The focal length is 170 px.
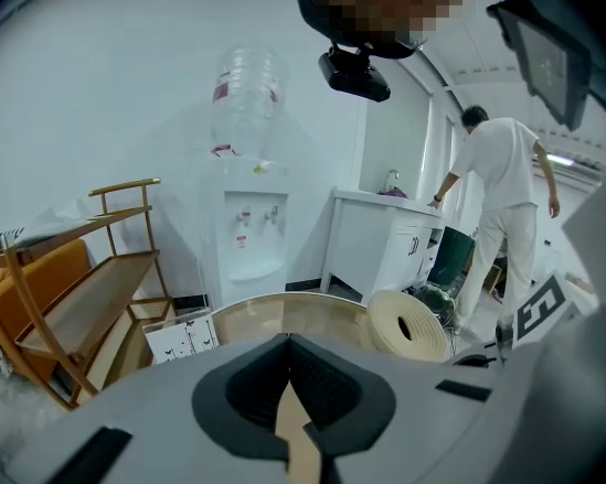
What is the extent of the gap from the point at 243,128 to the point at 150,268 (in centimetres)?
88.3

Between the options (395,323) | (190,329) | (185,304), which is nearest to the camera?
(190,329)

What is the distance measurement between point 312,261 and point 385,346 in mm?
1035

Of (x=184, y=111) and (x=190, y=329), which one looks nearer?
(x=190, y=329)

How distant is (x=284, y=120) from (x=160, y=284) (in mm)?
1224

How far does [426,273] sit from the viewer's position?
1.38m

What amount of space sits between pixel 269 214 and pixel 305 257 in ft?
2.24

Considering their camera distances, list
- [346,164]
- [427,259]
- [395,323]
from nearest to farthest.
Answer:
[395,323], [346,164], [427,259]

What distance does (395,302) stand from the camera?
1.129ft

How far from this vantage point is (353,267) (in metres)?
1.08

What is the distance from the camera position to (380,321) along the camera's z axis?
291 millimetres

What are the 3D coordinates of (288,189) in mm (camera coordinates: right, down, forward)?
(-52, -199, 607)

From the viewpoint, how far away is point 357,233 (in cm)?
103.7

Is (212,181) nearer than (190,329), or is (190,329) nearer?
(190,329)

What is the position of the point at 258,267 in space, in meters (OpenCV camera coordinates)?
(-0.171, 0.099, 0.623)

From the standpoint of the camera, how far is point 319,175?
1.07 m

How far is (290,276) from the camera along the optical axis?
4.006 ft

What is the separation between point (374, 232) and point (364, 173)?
2.122 feet

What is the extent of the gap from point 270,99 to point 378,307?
71.8cm

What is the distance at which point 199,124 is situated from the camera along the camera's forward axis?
2.165 feet

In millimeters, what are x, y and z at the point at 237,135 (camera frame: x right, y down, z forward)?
(-214, -370, 487)

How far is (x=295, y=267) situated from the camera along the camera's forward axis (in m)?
1.21

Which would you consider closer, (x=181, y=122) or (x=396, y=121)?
(x=181, y=122)
